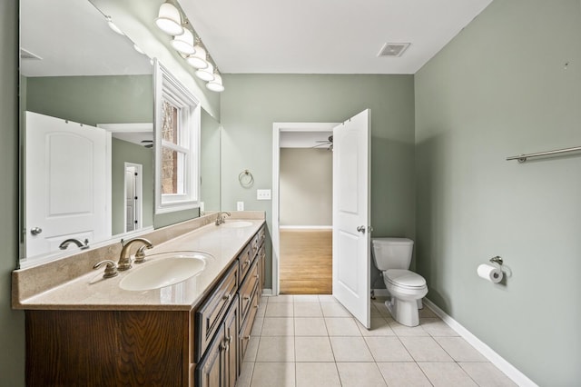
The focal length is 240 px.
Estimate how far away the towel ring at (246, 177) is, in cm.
281.8
